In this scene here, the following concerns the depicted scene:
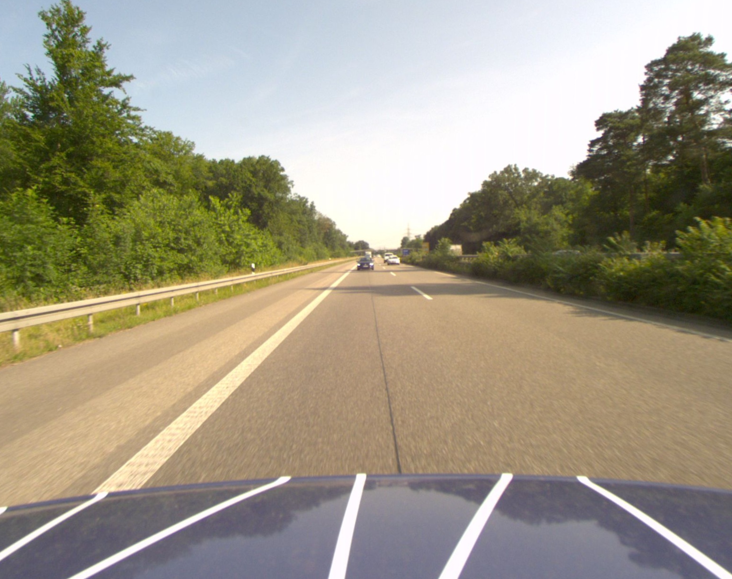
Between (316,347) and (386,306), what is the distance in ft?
19.5

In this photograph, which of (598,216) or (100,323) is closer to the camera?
(100,323)

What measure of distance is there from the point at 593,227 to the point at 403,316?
63.3 meters

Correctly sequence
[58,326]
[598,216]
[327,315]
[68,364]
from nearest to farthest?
[68,364] < [58,326] < [327,315] < [598,216]

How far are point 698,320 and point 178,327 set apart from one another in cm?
1176

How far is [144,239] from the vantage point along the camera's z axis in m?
18.6

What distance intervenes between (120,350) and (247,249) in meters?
22.7

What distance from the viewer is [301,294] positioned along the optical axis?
752 inches

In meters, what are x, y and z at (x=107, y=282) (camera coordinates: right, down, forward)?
(-9.67, -0.29, 15.96)

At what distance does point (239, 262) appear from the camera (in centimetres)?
3015

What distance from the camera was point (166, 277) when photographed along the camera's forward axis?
18.8m

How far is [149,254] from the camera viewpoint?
1773 centimetres

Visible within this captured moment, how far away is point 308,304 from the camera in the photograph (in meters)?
15.2

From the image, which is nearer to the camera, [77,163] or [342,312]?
[342,312]

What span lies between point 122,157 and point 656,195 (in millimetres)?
79016

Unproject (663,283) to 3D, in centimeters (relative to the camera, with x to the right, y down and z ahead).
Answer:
(680, -18, 996)

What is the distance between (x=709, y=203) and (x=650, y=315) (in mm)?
37817

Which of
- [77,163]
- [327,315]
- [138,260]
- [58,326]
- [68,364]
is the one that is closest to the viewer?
[68,364]

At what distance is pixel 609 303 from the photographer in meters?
11.7

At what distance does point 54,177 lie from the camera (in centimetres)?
2127

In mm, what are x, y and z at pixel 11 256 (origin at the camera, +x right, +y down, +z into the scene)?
(-10350, -990, 12396)

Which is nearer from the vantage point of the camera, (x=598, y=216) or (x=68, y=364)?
(x=68, y=364)

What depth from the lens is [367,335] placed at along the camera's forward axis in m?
9.21
